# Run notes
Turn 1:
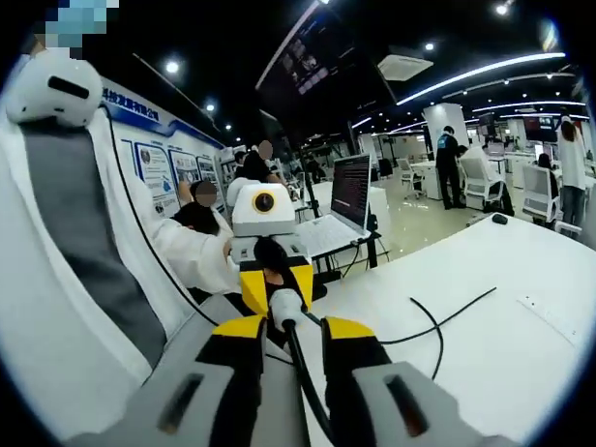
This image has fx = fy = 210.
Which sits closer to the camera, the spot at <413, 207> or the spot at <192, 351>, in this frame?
The spot at <192, 351>
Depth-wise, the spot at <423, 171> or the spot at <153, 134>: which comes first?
The spot at <153, 134>
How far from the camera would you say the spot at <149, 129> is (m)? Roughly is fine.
1.8 m
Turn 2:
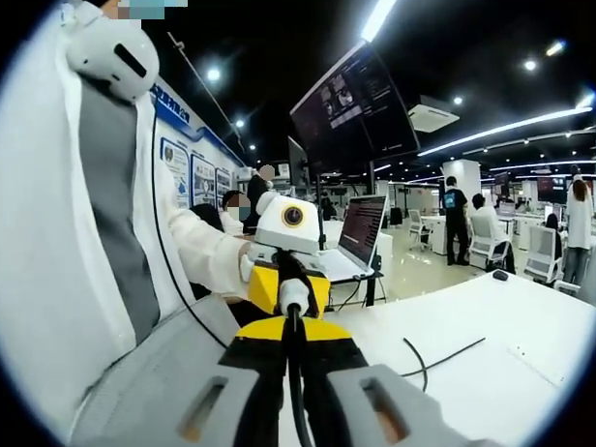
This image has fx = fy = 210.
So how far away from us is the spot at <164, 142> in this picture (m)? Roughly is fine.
1.8 m
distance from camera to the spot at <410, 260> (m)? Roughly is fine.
3.3 m
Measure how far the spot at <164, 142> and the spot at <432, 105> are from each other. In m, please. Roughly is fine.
3.7 m
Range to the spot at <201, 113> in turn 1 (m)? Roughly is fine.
3.1 m
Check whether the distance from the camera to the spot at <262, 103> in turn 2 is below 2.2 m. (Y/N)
N
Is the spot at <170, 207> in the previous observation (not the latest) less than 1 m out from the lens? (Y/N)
N
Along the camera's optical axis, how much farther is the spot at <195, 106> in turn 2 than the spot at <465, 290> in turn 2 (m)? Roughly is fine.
1.9 m
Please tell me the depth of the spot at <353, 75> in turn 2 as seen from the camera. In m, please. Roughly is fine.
0.5 m
